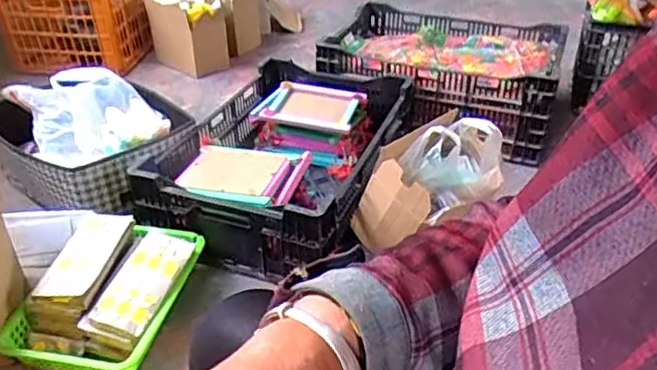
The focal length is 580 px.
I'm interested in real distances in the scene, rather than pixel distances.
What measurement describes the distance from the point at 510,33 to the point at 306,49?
2.698 ft

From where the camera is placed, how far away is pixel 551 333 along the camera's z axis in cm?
23.2

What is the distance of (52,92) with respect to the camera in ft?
4.41

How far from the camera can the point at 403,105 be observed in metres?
1.36

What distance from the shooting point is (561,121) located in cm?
166.3

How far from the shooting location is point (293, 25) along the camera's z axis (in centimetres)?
224.9

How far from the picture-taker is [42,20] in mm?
2010

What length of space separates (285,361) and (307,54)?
6.630 ft

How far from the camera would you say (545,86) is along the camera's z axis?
133.1 centimetres

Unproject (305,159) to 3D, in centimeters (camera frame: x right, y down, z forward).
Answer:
(-4.4, -5.0, 111.3)

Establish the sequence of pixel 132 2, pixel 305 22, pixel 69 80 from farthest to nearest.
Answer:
pixel 305 22
pixel 132 2
pixel 69 80

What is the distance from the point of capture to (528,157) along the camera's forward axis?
4.676 ft

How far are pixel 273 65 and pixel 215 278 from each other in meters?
0.63

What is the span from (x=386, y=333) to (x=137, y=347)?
0.73m

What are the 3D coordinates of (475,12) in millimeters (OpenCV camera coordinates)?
(674, -790, 2634)

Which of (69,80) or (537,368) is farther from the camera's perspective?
(69,80)

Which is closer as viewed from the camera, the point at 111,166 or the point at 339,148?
the point at 111,166

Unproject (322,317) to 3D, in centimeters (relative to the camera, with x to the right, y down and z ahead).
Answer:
(-0.3, 6.2, 27.1)

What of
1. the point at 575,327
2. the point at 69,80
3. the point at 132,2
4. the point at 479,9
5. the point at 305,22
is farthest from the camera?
the point at 479,9

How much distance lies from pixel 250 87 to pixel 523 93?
65.4cm

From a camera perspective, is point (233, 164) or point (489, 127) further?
point (233, 164)

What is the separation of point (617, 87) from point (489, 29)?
1.57 m

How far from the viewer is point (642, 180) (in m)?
0.23
